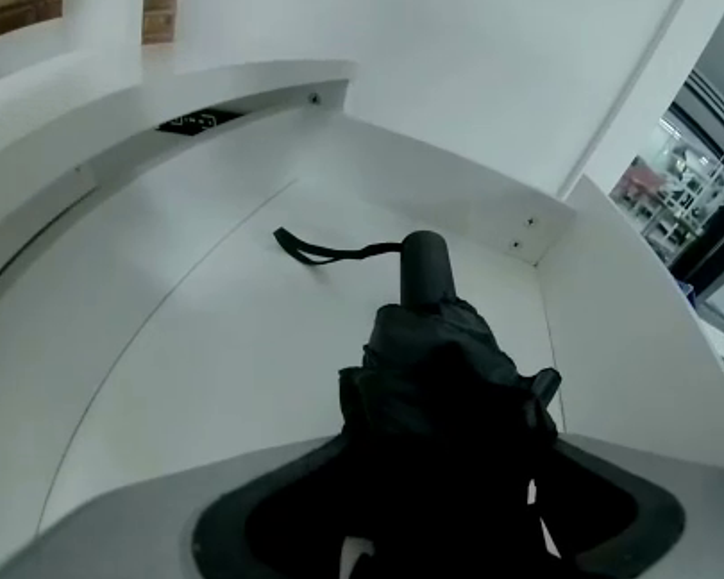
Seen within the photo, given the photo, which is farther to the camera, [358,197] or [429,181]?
[358,197]

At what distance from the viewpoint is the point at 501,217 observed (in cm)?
24.7

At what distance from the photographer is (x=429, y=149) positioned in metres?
0.23

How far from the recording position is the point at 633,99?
291mm

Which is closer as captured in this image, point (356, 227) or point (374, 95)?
point (356, 227)

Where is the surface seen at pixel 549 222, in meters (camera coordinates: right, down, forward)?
(0.186, -0.073, 0.227)

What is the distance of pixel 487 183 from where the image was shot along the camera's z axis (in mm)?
231

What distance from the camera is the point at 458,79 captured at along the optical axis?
439 millimetres

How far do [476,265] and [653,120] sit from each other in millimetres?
558

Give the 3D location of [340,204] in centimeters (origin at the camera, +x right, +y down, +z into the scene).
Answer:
(-2.4, -8.7, 28.2)

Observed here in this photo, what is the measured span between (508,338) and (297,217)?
0.22 metres

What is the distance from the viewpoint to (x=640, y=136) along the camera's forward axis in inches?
12.73

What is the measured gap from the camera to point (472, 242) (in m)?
0.28

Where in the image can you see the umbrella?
(437, 367)

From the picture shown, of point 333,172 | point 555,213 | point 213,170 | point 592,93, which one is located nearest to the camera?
point 213,170

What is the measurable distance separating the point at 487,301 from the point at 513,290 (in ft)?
0.13

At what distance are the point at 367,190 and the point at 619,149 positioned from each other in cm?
55.5

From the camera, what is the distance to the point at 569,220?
0.21 meters
